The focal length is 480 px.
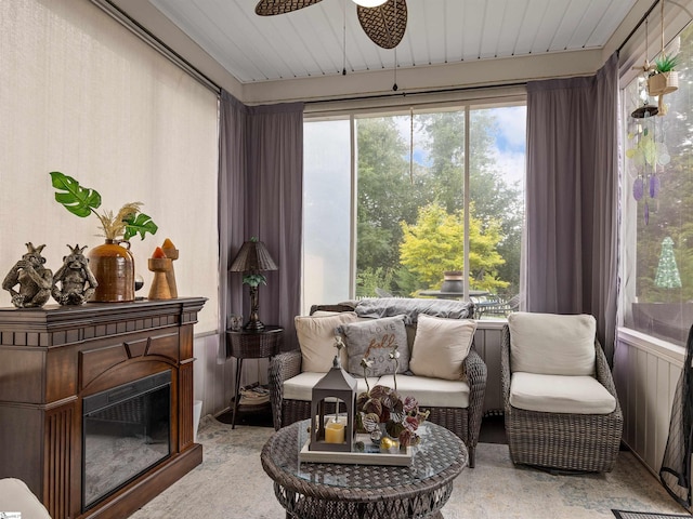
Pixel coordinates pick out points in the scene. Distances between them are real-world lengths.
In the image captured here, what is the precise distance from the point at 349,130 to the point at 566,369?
102 inches

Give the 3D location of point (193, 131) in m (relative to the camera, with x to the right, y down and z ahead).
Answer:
(-1.14, -0.95, 3.56)

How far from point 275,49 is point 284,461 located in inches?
118

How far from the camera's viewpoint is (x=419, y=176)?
4.06 meters

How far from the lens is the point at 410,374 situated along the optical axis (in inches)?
129

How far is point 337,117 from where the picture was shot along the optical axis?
424 cm

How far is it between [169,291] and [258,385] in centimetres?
152

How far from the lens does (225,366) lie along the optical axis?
408 centimetres

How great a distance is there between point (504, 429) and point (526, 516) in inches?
51.2

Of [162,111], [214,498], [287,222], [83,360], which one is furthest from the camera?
[287,222]

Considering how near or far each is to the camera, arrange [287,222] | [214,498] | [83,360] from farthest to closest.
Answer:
[287,222]
[214,498]
[83,360]

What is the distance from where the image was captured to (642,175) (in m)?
2.97

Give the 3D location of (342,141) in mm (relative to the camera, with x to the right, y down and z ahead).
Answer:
(-34, -1049, 4246)

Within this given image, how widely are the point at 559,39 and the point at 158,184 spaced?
9.86 feet

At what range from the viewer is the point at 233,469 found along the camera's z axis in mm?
2811

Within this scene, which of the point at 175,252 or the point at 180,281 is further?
the point at 180,281

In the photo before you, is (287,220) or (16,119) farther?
(287,220)

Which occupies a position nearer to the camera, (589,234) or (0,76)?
(0,76)

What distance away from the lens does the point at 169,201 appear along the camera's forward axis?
3275 mm

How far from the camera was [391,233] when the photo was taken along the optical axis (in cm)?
412

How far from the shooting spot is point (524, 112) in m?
3.88

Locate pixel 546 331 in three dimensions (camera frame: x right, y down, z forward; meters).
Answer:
(1.36, 0.49, 3.27)

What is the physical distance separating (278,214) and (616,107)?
265 cm
